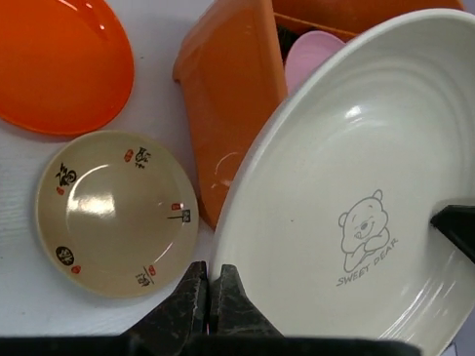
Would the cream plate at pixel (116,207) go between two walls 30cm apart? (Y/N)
Y
